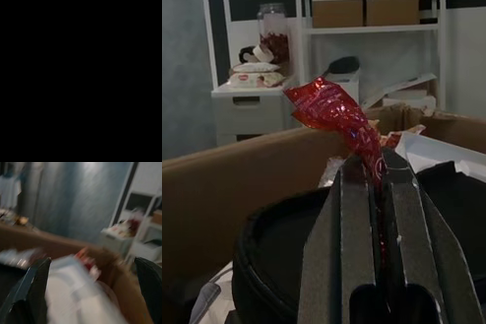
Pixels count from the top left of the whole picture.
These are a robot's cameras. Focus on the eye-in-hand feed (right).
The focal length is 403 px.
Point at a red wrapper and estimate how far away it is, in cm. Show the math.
Location: (336, 112)
Opposite edges: (298, 87), (381, 151)
Size in pixels = √((381 − 298)² + (151 − 87)²) = 105 px
True size ≈ 2.5 cm
Distance = focal length × true size / size in pixels = 403 × 2.5 / 105 = 9.6 cm
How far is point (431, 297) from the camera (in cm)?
6.4
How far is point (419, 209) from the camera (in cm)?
7.9
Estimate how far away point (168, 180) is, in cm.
30.2
